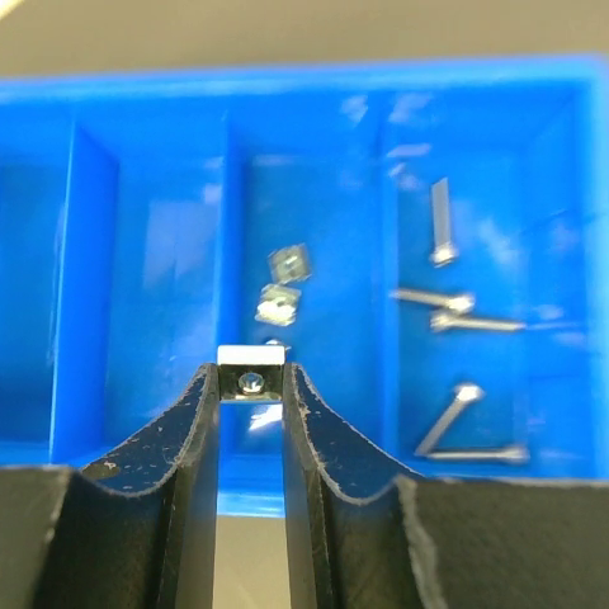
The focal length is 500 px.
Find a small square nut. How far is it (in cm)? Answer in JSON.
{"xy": [279, 298], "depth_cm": 29.1}
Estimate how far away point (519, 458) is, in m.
0.264
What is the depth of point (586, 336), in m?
0.212
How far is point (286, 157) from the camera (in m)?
0.302
